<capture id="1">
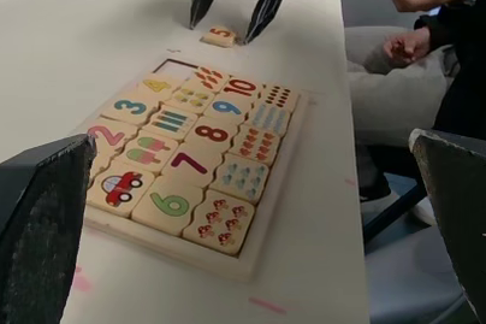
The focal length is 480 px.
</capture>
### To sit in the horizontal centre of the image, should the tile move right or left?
Right.

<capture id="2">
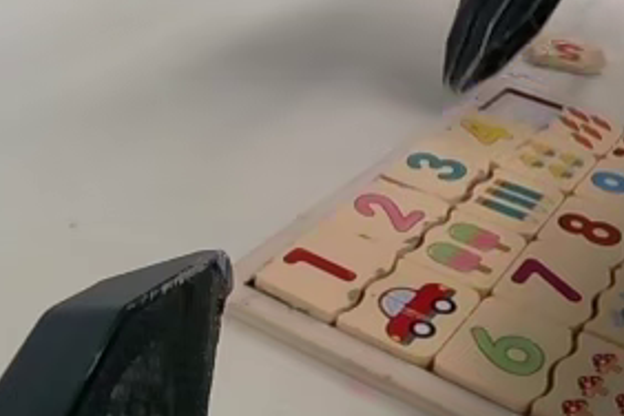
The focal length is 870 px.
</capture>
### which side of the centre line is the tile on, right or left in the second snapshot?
Right.

